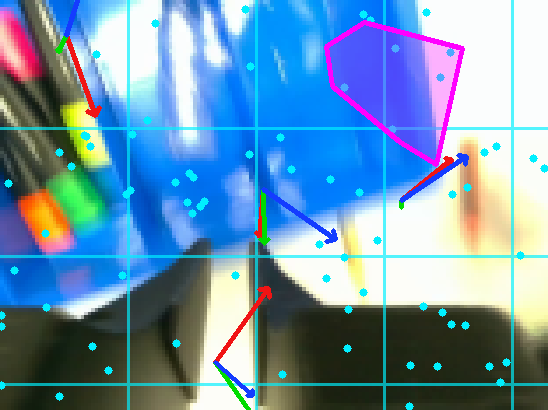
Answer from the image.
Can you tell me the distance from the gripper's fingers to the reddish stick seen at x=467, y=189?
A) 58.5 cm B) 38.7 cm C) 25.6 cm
C) 25.6 cm

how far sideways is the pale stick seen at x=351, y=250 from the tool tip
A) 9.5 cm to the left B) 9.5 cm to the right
B) 9.5 cm to the right

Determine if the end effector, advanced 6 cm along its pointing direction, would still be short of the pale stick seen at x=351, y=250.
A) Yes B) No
A) Yes

